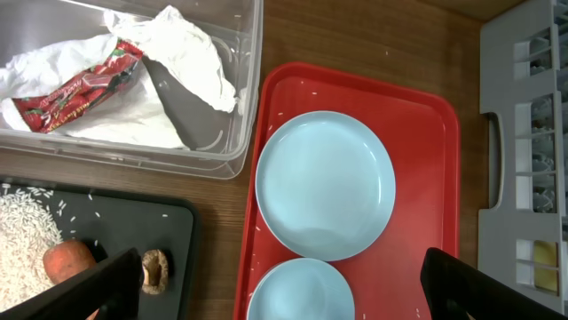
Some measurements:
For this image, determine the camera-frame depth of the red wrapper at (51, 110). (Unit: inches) 10.9 in
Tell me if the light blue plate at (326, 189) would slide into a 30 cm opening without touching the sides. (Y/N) Y
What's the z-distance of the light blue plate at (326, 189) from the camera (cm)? 37.3 cm
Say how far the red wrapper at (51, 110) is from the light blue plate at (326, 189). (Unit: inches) 12.1 in
